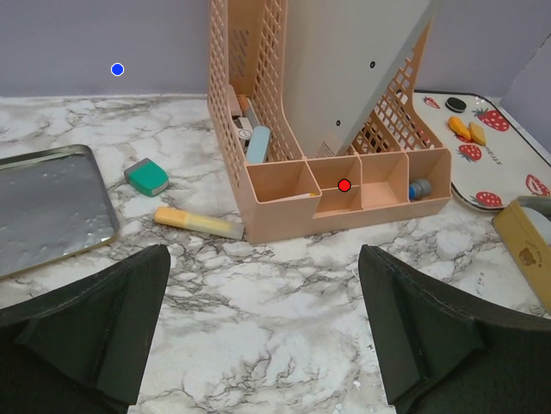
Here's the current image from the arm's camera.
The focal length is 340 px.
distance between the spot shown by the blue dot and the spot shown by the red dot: 17 inches
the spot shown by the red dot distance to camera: 20 inches
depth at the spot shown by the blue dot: 23 inches
